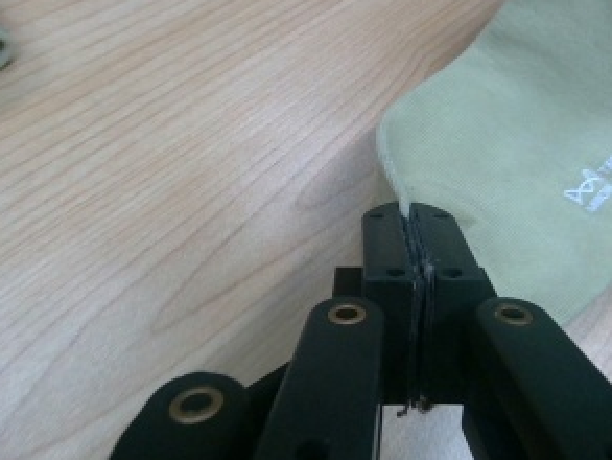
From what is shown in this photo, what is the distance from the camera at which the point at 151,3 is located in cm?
16.9

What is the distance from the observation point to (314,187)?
0.453ft

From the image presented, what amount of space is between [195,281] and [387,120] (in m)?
0.071

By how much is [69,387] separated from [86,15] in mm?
124

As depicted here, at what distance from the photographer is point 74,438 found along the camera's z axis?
10.5 centimetres

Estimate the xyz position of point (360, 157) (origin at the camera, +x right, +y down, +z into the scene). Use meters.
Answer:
(0.018, -0.023, 0.144)

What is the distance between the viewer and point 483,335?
66 millimetres

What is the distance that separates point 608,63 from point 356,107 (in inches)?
3.66

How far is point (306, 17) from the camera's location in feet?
0.564

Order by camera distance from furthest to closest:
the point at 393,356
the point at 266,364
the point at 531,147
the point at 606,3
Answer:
1. the point at 606,3
2. the point at 531,147
3. the point at 266,364
4. the point at 393,356

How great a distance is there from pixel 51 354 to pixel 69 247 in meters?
0.027

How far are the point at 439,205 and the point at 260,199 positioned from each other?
0.052 m

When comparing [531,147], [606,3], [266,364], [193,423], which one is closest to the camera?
[193,423]

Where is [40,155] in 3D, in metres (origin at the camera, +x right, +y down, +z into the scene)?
(-0.074, -0.021, 0.137)

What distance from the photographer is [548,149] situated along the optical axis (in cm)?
13.5

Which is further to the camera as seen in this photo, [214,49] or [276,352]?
[214,49]

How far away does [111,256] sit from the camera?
0.125 metres

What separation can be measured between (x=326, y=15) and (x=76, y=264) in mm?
123

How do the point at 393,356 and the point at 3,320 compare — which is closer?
the point at 393,356

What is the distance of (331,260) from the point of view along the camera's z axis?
12.8 cm

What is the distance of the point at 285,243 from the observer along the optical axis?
0.129 meters

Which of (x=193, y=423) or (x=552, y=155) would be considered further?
(x=552, y=155)

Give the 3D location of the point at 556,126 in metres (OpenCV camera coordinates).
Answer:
(0.083, -0.034, 0.140)
